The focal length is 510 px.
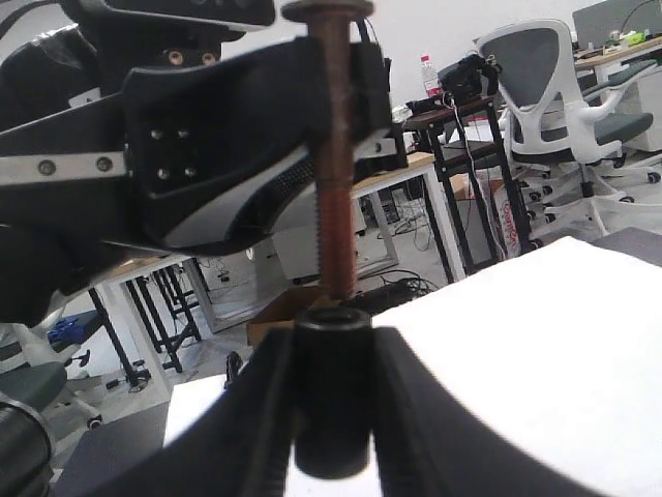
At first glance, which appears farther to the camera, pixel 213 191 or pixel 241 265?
pixel 241 265

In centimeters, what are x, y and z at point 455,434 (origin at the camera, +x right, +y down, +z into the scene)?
(1.8, 3.1, 7.5)

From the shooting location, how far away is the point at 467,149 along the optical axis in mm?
2050

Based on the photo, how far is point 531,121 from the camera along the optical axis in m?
2.252

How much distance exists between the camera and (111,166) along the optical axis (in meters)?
0.156

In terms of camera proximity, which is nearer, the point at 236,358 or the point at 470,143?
the point at 236,358

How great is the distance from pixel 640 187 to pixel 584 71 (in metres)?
0.842

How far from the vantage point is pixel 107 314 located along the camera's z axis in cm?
243.7

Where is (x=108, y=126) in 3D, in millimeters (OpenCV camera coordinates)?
(-69, -30, 157)

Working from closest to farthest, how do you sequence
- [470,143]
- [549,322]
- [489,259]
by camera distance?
[549,322]
[470,143]
[489,259]

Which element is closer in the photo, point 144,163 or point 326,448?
point 326,448

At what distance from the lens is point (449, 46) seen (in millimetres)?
3943

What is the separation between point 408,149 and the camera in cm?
192.7

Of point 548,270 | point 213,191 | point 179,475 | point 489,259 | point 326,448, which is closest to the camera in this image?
point 179,475

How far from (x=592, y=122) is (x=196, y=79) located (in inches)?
89.65

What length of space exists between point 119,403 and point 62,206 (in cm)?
253.9

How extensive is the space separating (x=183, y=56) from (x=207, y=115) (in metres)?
0.076

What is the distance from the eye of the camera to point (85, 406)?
7.582 ft

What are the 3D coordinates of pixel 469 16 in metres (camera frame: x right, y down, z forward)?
(1.055, -1.608, 3.936)

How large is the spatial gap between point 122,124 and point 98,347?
2787 mm

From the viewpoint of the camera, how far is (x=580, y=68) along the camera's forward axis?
3130 mm

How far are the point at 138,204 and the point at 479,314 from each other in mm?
531

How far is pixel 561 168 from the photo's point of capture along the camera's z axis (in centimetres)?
288.9
